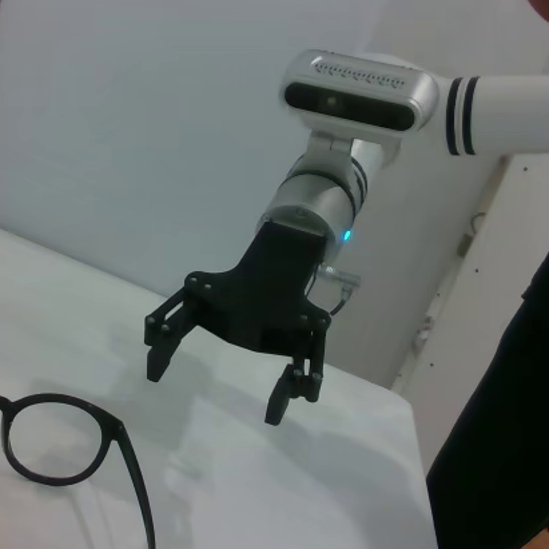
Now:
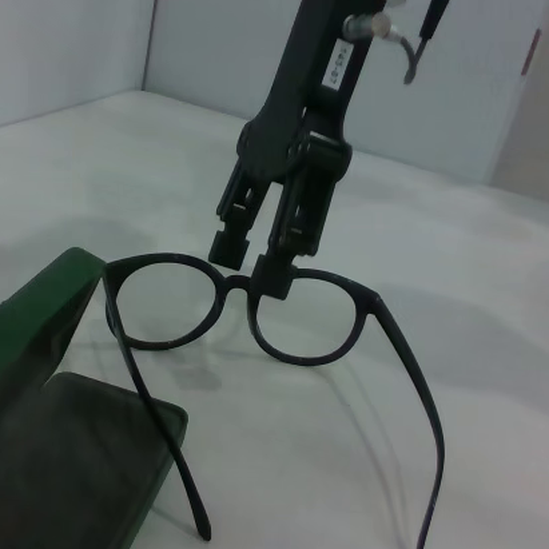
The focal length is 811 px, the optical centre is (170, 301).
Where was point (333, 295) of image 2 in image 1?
[91, 421]
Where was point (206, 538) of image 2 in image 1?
out of view
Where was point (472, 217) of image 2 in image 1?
[229, 359]
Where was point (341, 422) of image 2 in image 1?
[74, 541]
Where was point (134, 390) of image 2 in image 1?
out of view
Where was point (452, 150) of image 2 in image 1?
hidden
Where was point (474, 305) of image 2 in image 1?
[217, 438]
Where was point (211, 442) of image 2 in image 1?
out of view
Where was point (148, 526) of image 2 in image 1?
out of view
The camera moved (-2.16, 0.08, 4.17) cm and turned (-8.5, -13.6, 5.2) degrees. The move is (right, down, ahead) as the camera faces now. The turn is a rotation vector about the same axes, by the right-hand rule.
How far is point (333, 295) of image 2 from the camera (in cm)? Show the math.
Match in image 1: (91, 421)
Lens distortion: small
With the camera's turn undone = (91, 421) rotated by (8.5, 13.6, -5.2) degrees = (290, 298)
Disparity in x = 290 - 333 = -43 px
Pixels from centre = 290 - 170 = 120 px
Depth = (focal length × move right - pixels from centre × move ahead) / disparity = (811 × (-2.16) - 120 × 4.17) / (-43) = (-1751.76 - 500.4) / (-43) = -2252.16 / (-43) = 52.4 cm
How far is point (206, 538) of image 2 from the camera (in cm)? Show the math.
Match in image 1: out of view, so can't triangulate
Depth ≈ 31.4 cm
